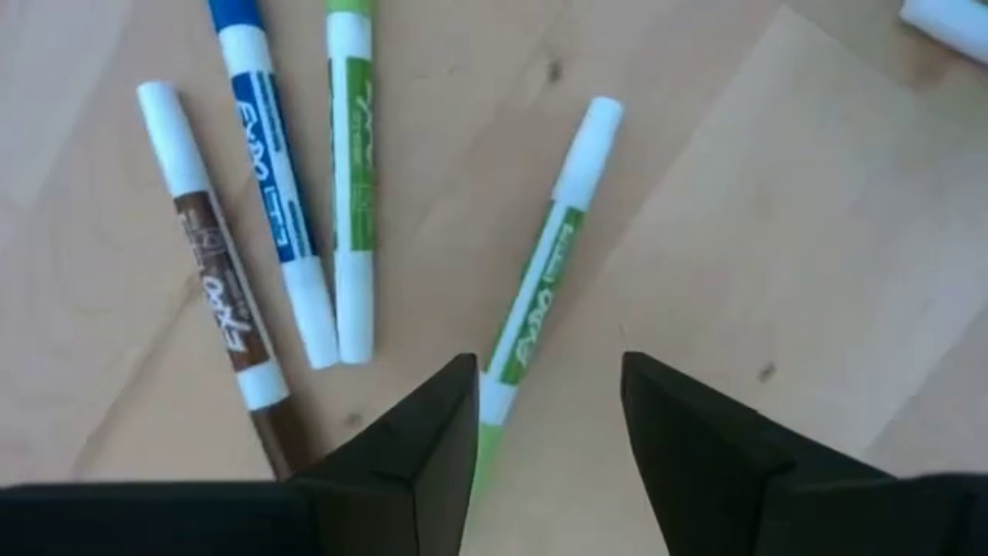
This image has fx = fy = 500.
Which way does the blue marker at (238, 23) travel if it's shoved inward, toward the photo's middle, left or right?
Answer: right
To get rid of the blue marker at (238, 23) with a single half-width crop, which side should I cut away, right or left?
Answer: left
